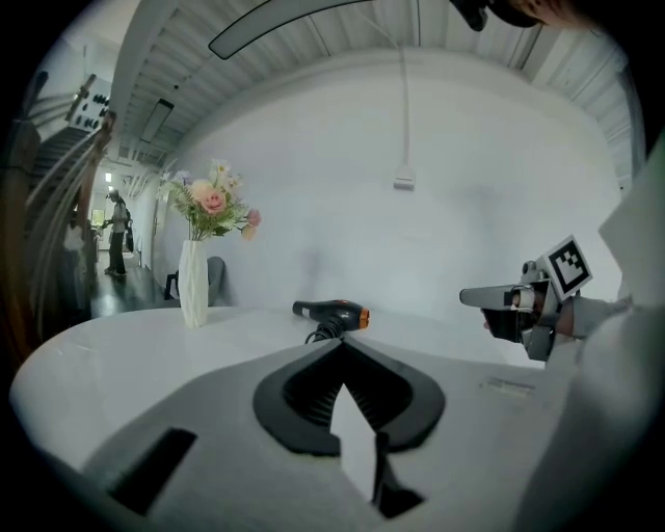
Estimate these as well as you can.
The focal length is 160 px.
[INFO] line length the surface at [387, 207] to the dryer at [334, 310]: 50.9 centimeters.
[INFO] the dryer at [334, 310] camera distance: 41.8 centimeters.
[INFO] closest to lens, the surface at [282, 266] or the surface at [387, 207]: The surface at [387, 207].
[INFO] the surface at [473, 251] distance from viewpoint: 53.0 centimeters.
